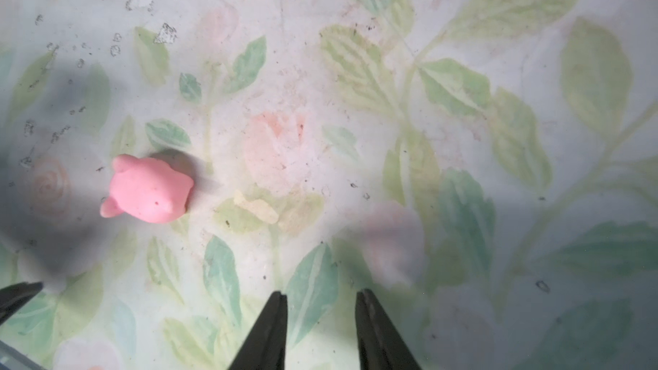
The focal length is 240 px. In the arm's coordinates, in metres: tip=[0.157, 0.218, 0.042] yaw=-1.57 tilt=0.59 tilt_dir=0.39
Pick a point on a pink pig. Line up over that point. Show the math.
Pink pig: at (149, 190)
Spot straight below the gripper: (331, 269)
Offset right in the picture ≈ -0.090 m
Offset up in the picture ≈ 0.037 m
Picture right, in the arm's axes = (cos(yaw), sin(yaw)) = (cos(-1.57), sin(-1.57)) = (0.001, -1.000)
Picture up, in the arm's axes = (-sin(yaw), cos(yaw)) = (1.000, 0.001)
Move = offset right * picture right + offset up * picture up = -0.090 * (0.001, -1.000) + 0.037 * (1.000, 0.001) = (0.037, 0.090) m
Target = tip + move = (0.157, 0.218) + (0.037, 0.090) = (0.194, 0.308) m
Distance to move = sqrt(0.037^2 + 0.090^2) = 0.097 m
Lined up already (within 0.02 m)? 0.097 >= 0.02, so no
